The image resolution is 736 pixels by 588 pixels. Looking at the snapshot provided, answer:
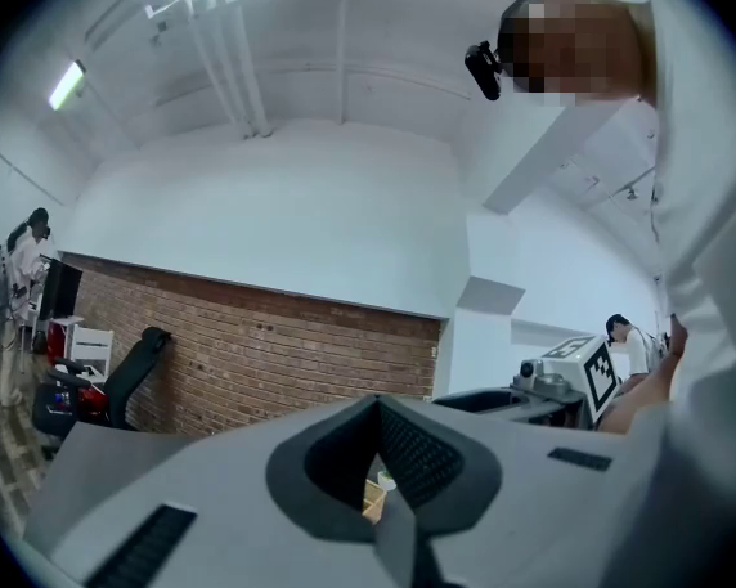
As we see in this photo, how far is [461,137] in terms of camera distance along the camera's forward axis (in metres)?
1.369

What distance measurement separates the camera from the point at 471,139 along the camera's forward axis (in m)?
1.192

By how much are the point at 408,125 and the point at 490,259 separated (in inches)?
58.12

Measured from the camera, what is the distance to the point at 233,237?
1.101 metres

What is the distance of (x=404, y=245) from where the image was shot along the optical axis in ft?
3.872

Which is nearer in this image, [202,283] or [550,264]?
[202,283]

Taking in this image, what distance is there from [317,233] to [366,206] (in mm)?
372

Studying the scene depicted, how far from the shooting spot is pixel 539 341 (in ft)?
3.998

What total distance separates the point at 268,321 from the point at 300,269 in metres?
0.387

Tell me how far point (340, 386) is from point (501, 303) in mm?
1077

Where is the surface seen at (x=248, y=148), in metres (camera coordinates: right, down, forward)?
(-1.036, -1.269, 1.319)

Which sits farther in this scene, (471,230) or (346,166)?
(346,166)

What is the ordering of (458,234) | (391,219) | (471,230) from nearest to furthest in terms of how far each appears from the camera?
(471,230) → (458,234) → (391,219)

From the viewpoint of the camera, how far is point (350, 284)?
1.087m

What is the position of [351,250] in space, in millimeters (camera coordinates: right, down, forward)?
(-96, -261, 1140)

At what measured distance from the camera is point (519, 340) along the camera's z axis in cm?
120.3

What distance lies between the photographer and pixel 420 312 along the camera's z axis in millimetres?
1084
